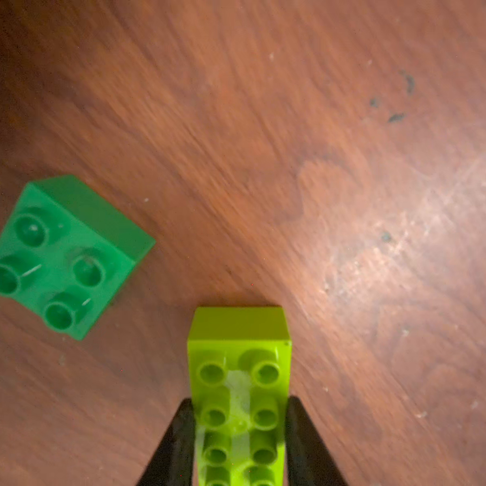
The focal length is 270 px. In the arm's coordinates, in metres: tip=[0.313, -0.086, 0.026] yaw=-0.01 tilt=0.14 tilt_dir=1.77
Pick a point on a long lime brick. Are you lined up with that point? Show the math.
Long lime brick: at (237, 335)
Spot straight below the gripper: (243, 404)
Gap right in the picture ≈ -0.001 m
Gap up in the picture ≈ 0.028 m
Picture right, in the arm's axes = (cos(yaw), sin(yaw)) = (cos(-0.01), sin(-0.01)) = (1.000, -0.010)
Picture up, in the arm's axes = (-sin(yaw), cos(yaw)) = (0.010, 1.000)
Move = gap right × picture right + gap up × picture up = -0.001 × (1.000, -0.010) + 0.028 × (0.010, 1.000) = (-0.001, 0.028) m
New position = tip + move = (0.313, -0.086) + (-0.001, 0.028) = (0.312, -0.058) m
Length of the move = √((-0.001)² + 0.028²) = 0.028 m
Lined up (within 0.02 m)? 0.028 ≥ 0.02, so no
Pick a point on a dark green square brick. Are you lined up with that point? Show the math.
Dark green square brick: at (65, 256)
Spot straight below the gripper: (243, 404)
Gap right in the picture ≈ -0.050 m
Gap up in the picture ≈ 0.053 m
Picture right, in the arm's axes = (cos(yaw), sin(yaw)) = (cos(-0.01), sin(-0.01)) = (1.000, -0.010)
Picture up, in the arm's axes = (-sin(yaw), cos(yaw)) = (0.010, 1.000)
Move = gap right × picture right + gap up × picture up = -0.050 × (1.000, -0.010) + 0.053 × (0.010, 1.000) = (-0.049, 0.053) m
New position = tip + move = (0.313, -0.086) + (-0.049, 0.053) = (0.264, -0.033) m
Length of the move = √((-0.049)² + 0.053²) = 0.072 m
Lined up (within 0.02 m)? 0.072 ≥ 0.02, so no
